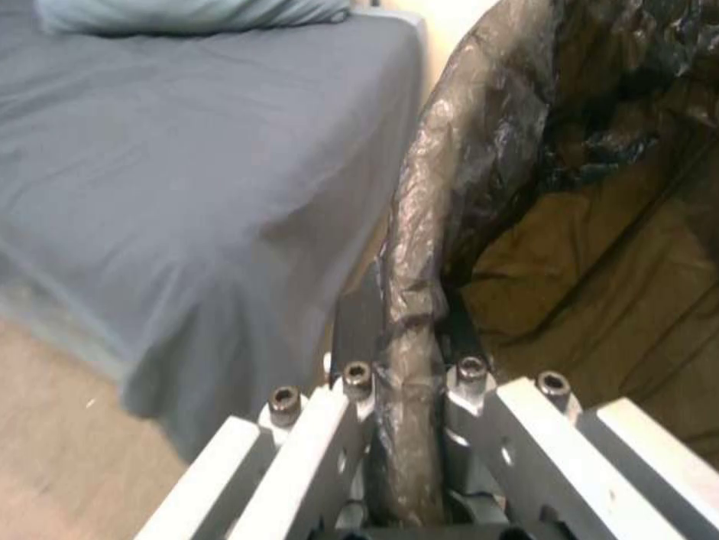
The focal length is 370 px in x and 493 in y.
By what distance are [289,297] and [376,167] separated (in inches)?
10.73

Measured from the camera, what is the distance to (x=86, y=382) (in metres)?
0.59

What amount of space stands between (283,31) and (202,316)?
585mm

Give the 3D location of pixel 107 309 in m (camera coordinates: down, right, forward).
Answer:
(0.023, -0.195, 0.286)

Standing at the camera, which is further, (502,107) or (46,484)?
(46,484)

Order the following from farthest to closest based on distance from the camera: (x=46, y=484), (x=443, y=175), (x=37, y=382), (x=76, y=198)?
(x=37, y=382), (x=46, y=484), (x=76, y=198), (x=443, y=175)

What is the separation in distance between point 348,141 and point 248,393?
269mm

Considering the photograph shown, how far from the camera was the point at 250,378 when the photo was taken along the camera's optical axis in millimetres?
349

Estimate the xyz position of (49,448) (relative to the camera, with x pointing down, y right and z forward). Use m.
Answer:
(0.190, -0.439, 0.520)

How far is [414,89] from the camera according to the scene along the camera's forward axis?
771 millimetres

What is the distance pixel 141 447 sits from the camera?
519mm

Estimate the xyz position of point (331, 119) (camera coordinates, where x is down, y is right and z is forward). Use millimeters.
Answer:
(-143, -37, 477)

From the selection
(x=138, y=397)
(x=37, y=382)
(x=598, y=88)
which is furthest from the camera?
(x=37, y=382)

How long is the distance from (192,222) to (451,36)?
0.77 m

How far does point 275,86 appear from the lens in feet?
1.79

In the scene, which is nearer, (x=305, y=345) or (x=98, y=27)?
(x=305, y=345)

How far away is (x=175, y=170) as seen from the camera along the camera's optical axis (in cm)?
38.8

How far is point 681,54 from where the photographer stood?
0.16 meters

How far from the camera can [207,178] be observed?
377 millimetres

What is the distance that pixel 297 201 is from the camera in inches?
15.32

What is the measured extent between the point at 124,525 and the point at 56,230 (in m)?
0.29

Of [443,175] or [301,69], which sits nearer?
[443,175]

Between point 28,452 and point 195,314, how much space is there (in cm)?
43.5
